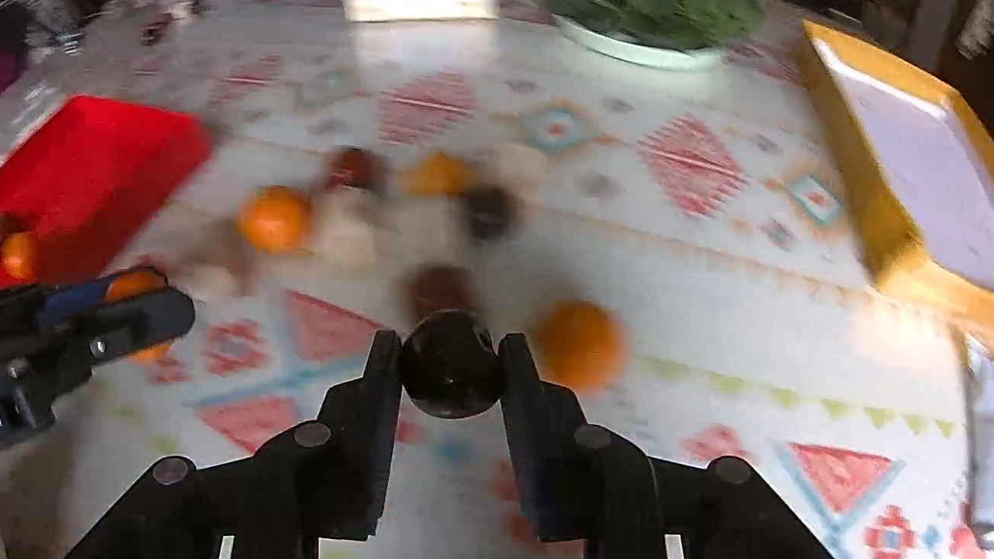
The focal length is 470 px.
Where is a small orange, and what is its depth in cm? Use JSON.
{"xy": [274, 222], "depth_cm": 22.3}
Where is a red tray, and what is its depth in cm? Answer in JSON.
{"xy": [104, 163], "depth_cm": 31.9}
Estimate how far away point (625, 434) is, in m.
0.162
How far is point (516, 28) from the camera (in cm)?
40.4
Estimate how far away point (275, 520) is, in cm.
5.6
